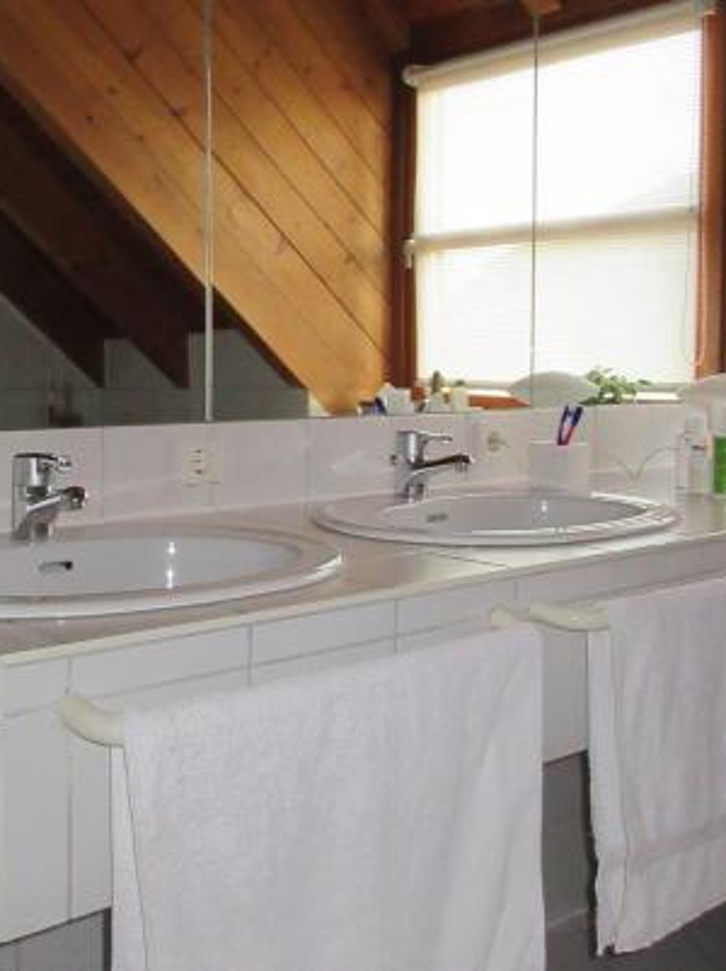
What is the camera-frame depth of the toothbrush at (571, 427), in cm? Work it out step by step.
Edge pixels: (575, 404), (559, 446)
True size parallel to the image plane ≈ 8.2 cm
Size in the image = √((575 - 559)² + (446 - 404)²) = 45 px
Focal length ≈ 1150 px
Distance from the camera = focal length × true size / size in the image = 1150 × 8.2 / 45 = 209.6 cm
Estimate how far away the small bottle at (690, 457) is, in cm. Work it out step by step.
Edge pixels: (692, 410), (692, 495)
True size parallel to the image plane ≈ 15.9 cm
Size in the image = 495 - 410 = 85 px
Distance from the camera = focal length × true size / size in the image = 1150 × 15.9 / 85 = 215.1 cm
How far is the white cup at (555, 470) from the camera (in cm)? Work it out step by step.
Edge pixels: (527, 467), (589, 467)
True size parallel to the image plane ≈ 10.9 cm
Size in the image = 589 - 527 = 62 px
Distance from the camera = focal length × true size / size in the image = 1150 × 10.9 / 62 = 202.2 cm
